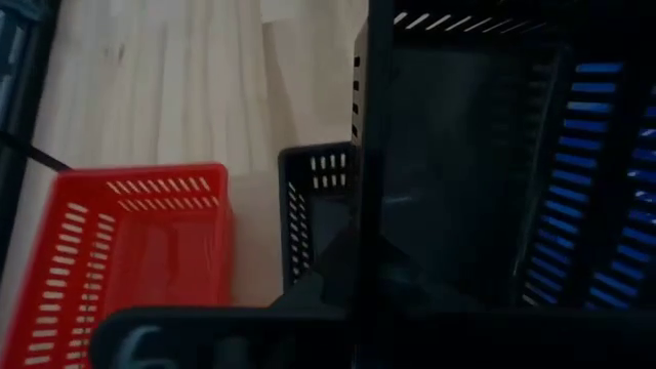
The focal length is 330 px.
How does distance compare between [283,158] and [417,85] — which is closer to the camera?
[417,85]

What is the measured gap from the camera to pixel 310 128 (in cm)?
33.3

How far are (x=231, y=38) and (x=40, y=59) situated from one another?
0.687ft

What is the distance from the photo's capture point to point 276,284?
0.24 m

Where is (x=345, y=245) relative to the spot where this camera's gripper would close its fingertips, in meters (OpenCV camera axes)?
(-0.006, -0.004, -0.021)

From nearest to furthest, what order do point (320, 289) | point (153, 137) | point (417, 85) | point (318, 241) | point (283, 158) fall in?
point (320, 289) → point (417, 85) → point (283, 158) → point (318, 241) → point (153, 137)

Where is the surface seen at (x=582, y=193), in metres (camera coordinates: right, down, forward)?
(0.117, 0.002, 0.153)

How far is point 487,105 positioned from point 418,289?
0.428ft

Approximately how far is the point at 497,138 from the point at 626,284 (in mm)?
82

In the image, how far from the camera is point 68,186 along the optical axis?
0.21m

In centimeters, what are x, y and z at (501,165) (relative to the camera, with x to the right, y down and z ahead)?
(8.8, -1.2, 17.0)

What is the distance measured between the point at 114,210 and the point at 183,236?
5.2cm

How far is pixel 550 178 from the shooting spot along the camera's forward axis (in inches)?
6.55

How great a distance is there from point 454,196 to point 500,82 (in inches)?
2.36

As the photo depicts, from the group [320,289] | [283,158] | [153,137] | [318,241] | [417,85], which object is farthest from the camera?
[153,137]

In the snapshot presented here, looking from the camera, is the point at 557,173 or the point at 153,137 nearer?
the point at 557,173

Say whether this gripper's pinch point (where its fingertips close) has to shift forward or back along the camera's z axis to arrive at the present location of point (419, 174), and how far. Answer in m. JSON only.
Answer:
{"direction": "forward", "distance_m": 0.057}

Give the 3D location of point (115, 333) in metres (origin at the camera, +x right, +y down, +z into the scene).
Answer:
(-0.022, 0.015, 0.033)

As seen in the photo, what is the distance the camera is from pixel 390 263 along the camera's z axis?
7.7 centimetres

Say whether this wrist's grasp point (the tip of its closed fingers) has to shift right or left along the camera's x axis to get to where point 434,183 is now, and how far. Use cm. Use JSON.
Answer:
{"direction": "right", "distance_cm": 4.3}

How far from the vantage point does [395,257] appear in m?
0.08

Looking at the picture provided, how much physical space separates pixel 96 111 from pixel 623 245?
43.8 centimetres

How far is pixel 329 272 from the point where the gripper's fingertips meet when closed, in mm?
39

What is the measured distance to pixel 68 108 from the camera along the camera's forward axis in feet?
1.15

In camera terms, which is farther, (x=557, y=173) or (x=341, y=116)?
(x=341, y=116)

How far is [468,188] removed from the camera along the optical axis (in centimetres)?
17.1

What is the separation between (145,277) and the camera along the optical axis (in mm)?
248
